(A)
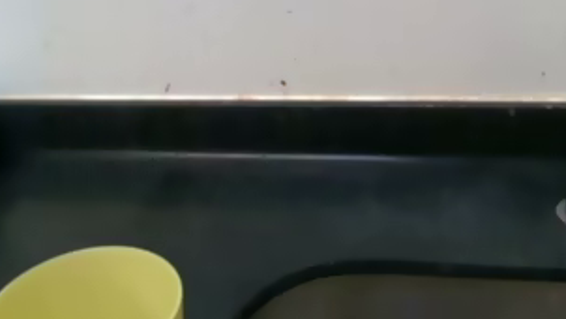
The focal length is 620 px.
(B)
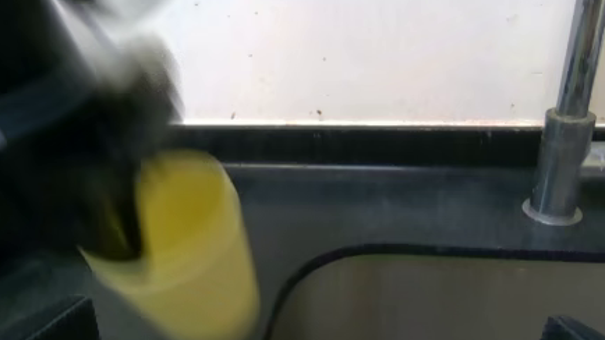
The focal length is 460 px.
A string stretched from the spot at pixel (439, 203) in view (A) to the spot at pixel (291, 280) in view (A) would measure 0.13 metres.
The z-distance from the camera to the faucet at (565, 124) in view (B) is 0.35 metres.
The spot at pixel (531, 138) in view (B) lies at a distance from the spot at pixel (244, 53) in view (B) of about 0.31 metres.
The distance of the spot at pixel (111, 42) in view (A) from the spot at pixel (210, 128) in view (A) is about 0.11 metres.
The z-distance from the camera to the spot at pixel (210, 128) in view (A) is 0.51 metres.
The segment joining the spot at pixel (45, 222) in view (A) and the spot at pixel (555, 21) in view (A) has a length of 0.40 metres.
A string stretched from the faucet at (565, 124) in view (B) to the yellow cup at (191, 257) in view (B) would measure 0.30 metres.
